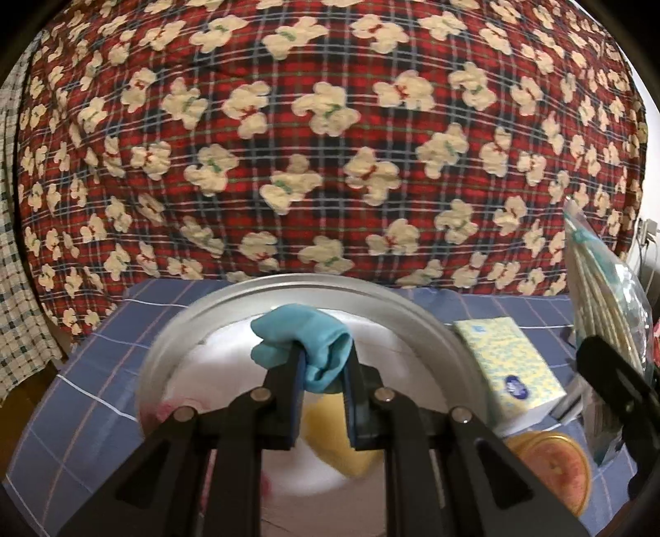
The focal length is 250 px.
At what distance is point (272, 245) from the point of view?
35.3cm

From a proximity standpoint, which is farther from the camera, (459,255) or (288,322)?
(459,255)

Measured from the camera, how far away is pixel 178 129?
252mm

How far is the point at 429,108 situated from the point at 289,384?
13.11 inches

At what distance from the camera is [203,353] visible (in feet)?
0.779

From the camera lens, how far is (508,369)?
0.175 m

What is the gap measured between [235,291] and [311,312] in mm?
179

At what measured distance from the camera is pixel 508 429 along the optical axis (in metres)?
0.151

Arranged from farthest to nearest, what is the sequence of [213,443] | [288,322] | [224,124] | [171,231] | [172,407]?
[171,231]
[224,124]
[172,407]
[288,322]
[213,443]

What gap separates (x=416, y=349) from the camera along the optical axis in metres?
0.257

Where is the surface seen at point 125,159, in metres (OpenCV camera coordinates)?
(-0.299, -0.187, 0.261)

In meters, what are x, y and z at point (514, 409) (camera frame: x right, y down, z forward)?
(0.155, 0.102, 0.141)

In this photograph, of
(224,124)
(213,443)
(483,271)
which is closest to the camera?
(213,443)

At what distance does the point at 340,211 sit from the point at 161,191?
0.263m

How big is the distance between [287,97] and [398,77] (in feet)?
0.458

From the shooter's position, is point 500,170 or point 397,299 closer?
point 397,299

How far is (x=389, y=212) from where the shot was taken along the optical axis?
1.059 ft

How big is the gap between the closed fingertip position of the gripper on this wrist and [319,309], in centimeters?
18.4

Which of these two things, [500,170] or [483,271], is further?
[483,271]

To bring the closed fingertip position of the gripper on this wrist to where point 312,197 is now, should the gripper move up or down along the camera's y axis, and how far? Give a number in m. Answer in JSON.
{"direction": "up", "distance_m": 0.145}

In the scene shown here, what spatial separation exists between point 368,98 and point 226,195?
0.221m

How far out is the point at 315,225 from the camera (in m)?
0.332

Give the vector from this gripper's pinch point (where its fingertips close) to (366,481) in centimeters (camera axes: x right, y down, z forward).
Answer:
(3.3, 11.1, 1.0)

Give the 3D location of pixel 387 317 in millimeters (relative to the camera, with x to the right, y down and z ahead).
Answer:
(74, 39, 280)

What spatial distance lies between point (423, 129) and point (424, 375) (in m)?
0.288

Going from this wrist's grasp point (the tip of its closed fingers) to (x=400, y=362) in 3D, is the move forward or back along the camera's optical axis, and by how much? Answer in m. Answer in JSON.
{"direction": "forward", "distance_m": 0.121}

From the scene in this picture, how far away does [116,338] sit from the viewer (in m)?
0.250
